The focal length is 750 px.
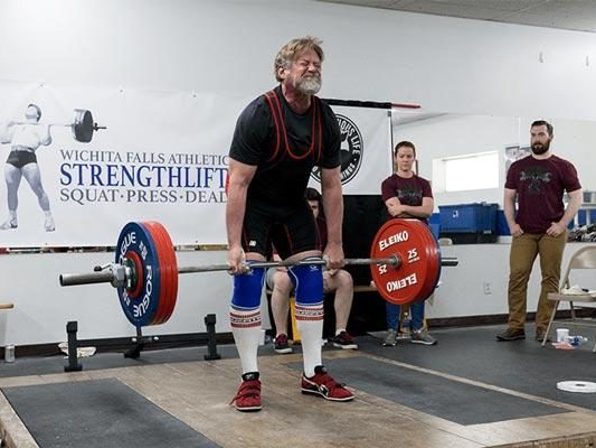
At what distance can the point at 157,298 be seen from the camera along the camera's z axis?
2639 millimetres

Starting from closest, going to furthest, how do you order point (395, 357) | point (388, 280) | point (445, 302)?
point (388, 280) → point (395, 357) → point (445, 302)

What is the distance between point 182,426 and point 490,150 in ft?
14.7

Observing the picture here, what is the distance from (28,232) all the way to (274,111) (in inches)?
99.1

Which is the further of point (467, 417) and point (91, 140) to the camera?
point (91, 140)

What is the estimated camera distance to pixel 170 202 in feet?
16.6

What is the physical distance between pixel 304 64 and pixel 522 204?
275cm

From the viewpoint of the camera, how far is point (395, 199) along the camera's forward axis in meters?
4.88

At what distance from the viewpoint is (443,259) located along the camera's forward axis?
325cm

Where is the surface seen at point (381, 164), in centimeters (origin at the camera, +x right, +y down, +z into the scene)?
(64, -46, 577)

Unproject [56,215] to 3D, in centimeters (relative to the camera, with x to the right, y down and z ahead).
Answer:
(-154, -5, 476)

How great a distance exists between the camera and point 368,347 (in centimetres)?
489

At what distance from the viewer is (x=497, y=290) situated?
20.4 ft

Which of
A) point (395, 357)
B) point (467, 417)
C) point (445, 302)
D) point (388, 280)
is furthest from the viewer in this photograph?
point (445, 302)

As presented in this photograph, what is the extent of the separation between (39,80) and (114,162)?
697mm

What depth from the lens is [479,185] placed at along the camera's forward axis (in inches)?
249

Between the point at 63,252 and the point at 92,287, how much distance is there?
30 cm

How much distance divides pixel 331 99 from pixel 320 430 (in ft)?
11.4

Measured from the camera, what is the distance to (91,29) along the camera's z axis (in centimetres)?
489

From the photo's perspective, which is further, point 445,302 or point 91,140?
point 445,302

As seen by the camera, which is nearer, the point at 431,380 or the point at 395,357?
the point at 431,380

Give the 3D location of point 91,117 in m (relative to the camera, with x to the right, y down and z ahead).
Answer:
(-1.35, -0.70, 4.87)

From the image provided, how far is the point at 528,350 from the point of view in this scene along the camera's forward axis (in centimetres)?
470
